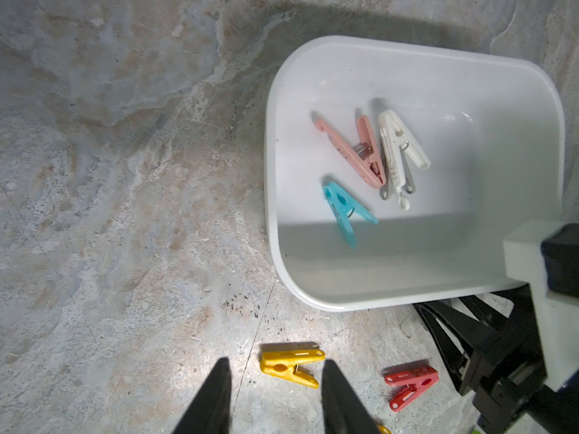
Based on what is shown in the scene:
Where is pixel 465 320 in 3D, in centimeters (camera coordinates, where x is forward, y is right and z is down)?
(23.2, 14.3, 7.9)

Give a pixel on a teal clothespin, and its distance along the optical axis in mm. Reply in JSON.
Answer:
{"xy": [345, 213], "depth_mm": 242}

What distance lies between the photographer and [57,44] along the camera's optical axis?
182 millimetres

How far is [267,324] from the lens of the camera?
24.0 centimetres

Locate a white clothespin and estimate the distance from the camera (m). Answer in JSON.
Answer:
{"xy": [395, 153], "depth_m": 0.241}

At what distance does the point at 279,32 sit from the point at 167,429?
0.320 meters

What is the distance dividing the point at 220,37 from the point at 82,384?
0.272 metres

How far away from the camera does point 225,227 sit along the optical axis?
0.224 m

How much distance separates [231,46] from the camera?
216mm

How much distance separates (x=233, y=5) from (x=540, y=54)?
1.083 feet

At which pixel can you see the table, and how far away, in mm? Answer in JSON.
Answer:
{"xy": [59, 217], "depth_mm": 189}

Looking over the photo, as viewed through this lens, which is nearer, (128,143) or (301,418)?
(128,143)

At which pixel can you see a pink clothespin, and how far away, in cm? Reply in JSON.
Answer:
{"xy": [351, 151], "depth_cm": 23.8}

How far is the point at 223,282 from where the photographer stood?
0.742 ft

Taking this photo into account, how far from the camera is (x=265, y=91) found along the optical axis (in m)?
0.226

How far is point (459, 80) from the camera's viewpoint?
0.749 ft

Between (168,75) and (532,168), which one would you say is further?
(532,168)

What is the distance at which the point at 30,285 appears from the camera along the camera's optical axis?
7.35 inches

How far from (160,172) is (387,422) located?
0.308 meters

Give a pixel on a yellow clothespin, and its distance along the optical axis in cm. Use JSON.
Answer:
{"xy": [290, 368], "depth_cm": 24.0}

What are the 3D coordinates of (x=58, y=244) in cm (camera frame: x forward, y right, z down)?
(19.0, -16.8, 1.9)
